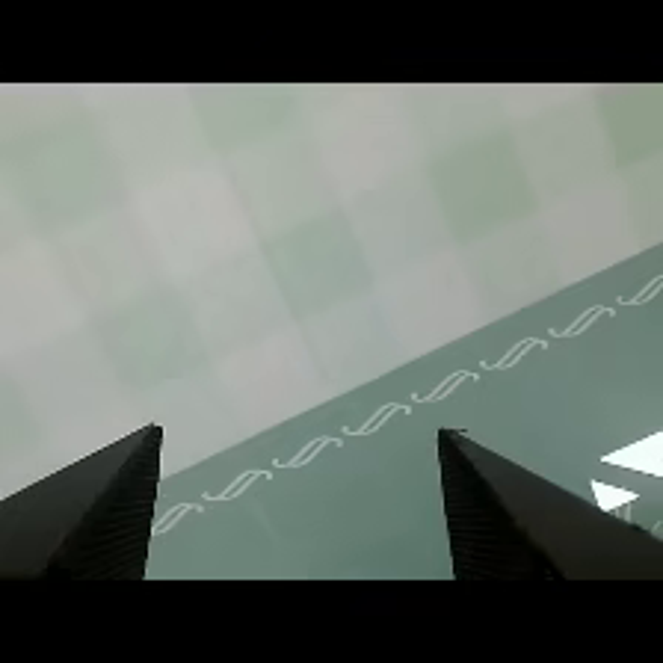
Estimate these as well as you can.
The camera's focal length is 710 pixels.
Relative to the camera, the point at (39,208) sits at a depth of 29 centimeters.
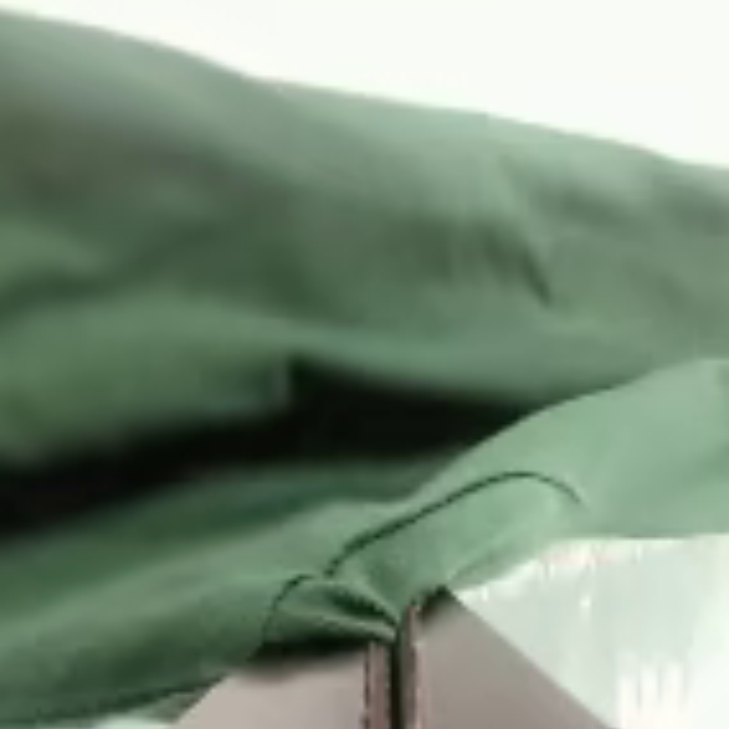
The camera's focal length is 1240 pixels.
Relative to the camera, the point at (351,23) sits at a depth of 41 centimeters.
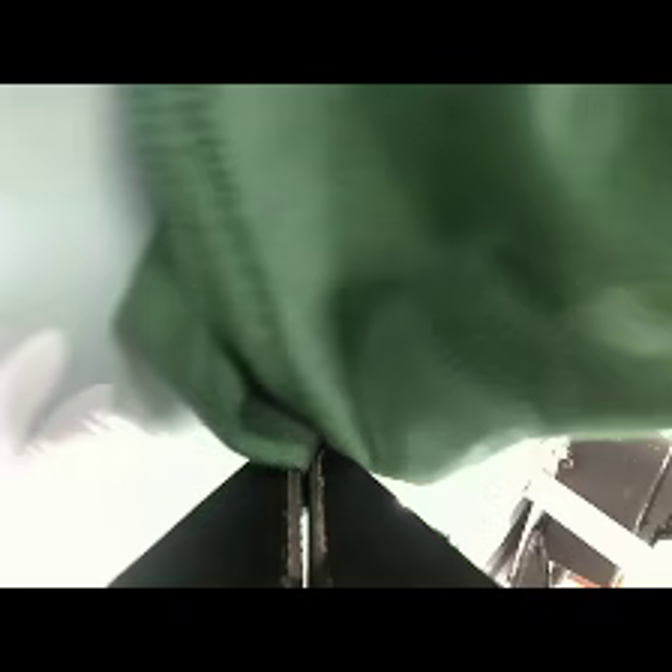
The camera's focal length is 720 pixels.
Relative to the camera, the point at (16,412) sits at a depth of 13 centimeters.
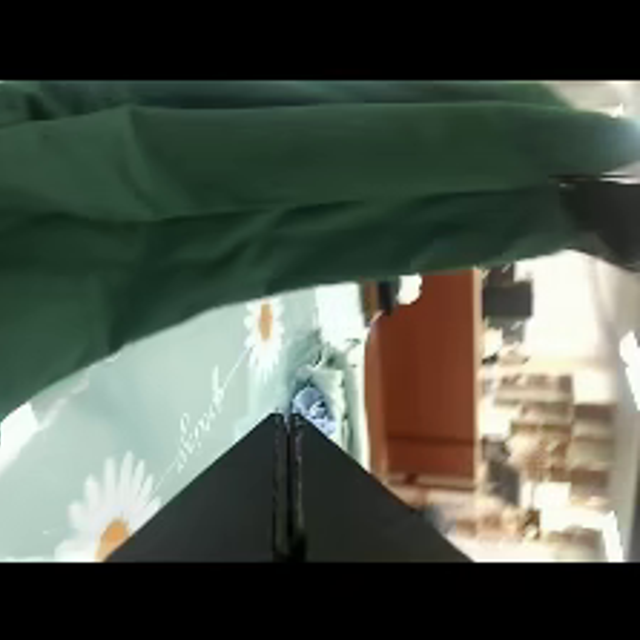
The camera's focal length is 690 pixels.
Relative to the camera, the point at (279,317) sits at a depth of 75 centimeters.
